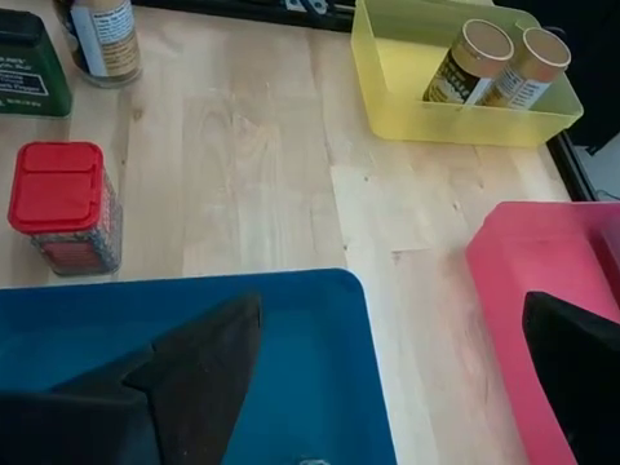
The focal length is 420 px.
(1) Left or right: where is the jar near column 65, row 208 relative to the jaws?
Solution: Left, no doubt.
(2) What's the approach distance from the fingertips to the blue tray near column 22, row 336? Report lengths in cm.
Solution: 14.6 cm ahead.
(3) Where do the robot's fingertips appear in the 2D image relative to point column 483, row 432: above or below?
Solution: In the 2D image, the robot's fingertips are above point column 483, row 432.
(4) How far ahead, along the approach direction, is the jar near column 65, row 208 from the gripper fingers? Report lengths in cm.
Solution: Still 15.0 cm.
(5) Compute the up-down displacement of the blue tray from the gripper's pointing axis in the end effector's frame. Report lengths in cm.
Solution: Jog 11.0 cm down.
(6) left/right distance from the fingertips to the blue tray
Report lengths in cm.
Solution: Around 23.8 cm left.
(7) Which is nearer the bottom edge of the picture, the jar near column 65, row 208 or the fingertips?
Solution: The fingertips are closer to the bottom edge than the jar near column 65, row 208.
